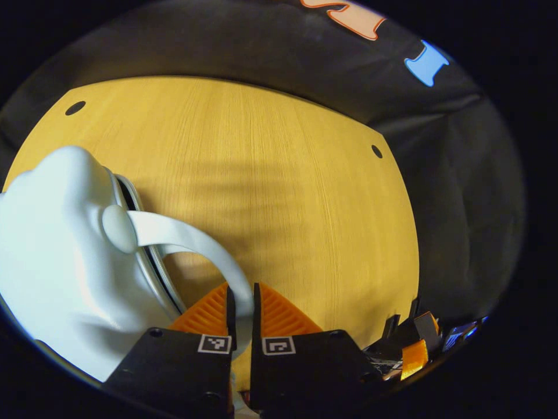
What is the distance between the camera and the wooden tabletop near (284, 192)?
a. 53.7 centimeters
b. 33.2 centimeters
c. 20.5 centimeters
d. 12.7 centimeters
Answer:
b
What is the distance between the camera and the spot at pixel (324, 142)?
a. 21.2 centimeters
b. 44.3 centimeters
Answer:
b
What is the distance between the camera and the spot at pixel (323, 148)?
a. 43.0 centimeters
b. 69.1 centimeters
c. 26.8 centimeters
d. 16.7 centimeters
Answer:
a
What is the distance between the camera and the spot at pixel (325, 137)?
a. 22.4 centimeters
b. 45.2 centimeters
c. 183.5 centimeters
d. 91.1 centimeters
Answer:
b
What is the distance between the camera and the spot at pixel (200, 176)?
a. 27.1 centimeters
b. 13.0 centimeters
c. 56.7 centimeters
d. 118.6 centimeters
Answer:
a
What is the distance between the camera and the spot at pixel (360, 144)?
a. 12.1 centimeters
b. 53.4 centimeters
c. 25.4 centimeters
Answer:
b
